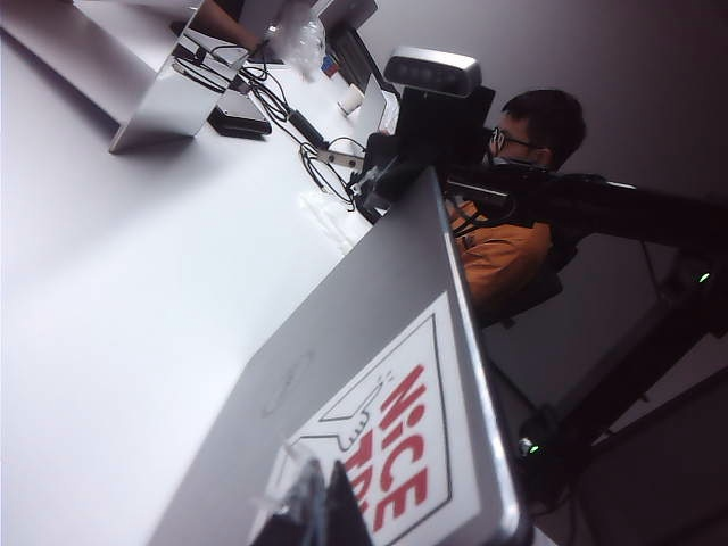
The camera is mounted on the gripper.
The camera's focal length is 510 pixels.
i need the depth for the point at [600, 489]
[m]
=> 2.54
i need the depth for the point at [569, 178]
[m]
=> 0.50
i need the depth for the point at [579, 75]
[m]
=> 2.30
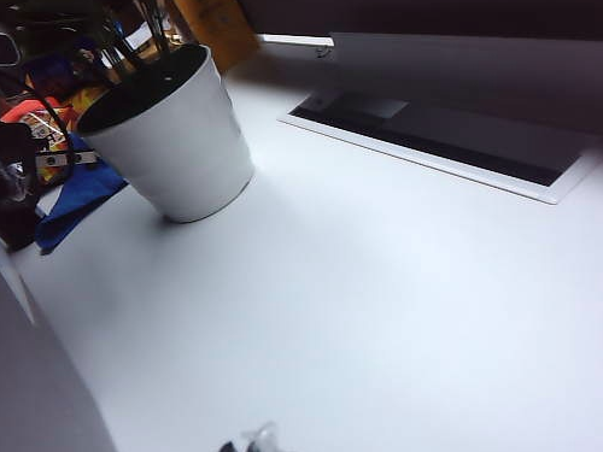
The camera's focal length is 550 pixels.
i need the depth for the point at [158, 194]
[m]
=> 0.57
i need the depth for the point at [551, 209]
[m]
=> 0.38
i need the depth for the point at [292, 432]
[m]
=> 0.33
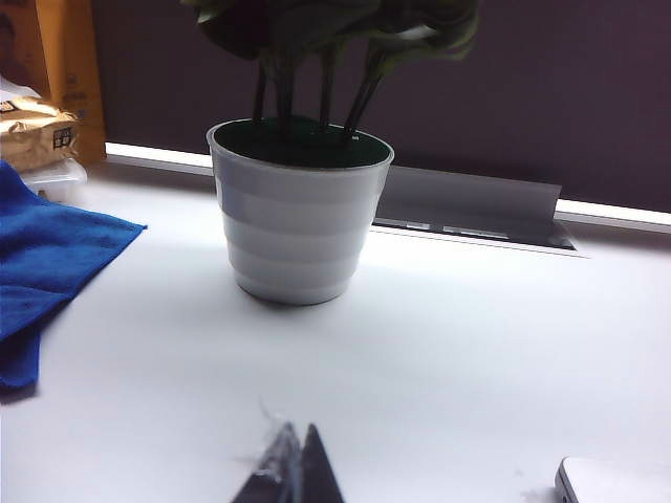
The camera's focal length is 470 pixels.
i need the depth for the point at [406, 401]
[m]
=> 0.33
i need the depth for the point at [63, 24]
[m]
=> 0.58
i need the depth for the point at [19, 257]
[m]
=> 0.43
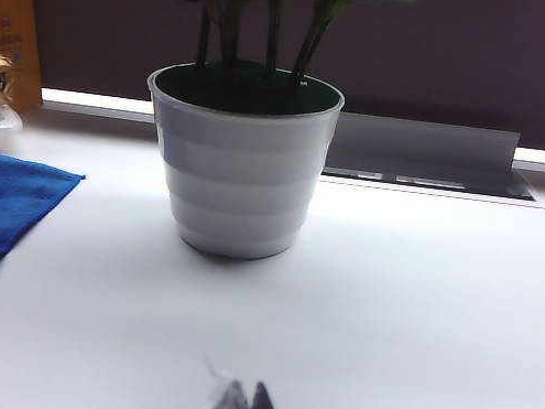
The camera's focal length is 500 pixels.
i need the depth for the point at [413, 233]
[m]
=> 0.49
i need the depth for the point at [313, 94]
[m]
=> 0.43
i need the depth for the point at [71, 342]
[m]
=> 0.32
